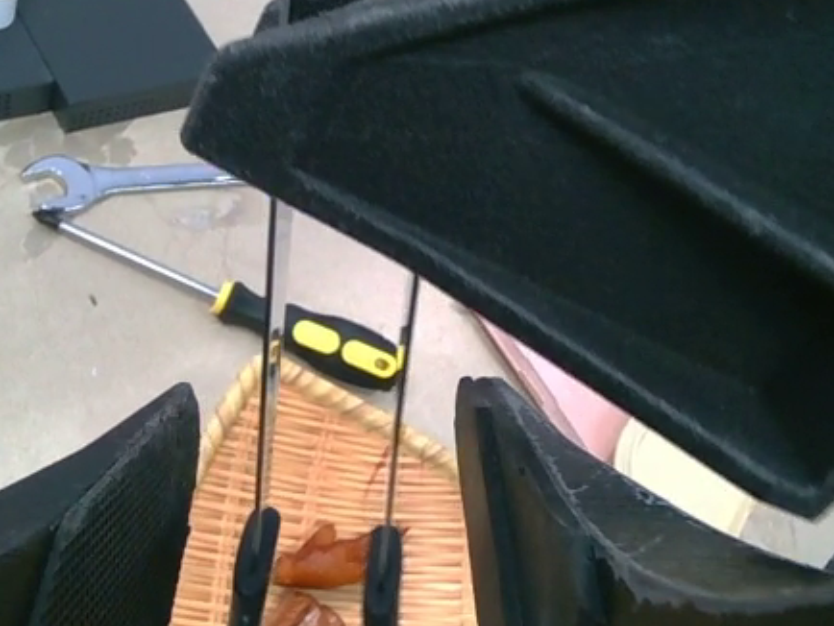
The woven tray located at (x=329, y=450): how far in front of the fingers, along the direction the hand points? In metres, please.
0.108m

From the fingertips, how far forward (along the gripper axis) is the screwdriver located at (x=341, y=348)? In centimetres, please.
15.8cm

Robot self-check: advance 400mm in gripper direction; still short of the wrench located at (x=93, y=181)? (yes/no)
no

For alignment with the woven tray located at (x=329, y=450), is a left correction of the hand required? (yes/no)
yes

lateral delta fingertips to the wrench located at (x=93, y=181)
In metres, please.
left: 0.143m

